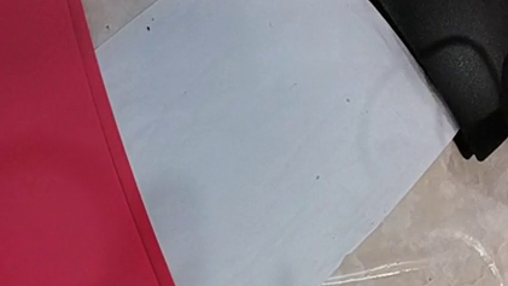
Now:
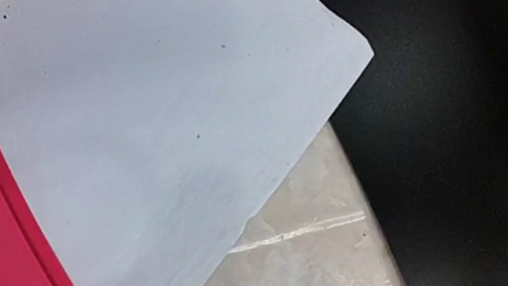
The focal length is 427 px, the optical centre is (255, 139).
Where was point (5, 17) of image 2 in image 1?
[148, 29]
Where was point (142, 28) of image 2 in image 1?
[282, 70]
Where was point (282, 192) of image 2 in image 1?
[376, 235]
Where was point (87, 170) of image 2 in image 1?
[214, 193]
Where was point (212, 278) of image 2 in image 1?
out of view
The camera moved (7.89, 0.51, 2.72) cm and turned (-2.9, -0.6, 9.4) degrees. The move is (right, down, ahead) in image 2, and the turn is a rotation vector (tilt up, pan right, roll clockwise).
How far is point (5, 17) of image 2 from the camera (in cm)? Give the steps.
In image 1: (148, 29)
Lens distortion: too large to triangulate
Depth by eye: about 22.4 cm
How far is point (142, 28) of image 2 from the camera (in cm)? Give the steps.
In image 1: (282, 70)
Lens distortion: too large to triangulate
Depth by eye: about 24.4 cm
